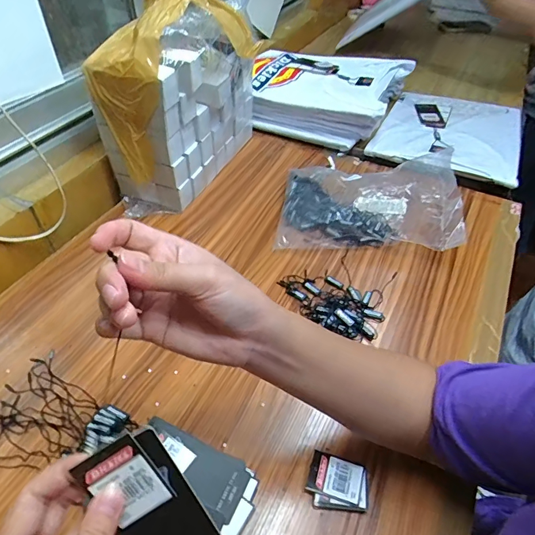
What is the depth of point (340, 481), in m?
0.38
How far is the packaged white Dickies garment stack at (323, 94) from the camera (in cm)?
88.9
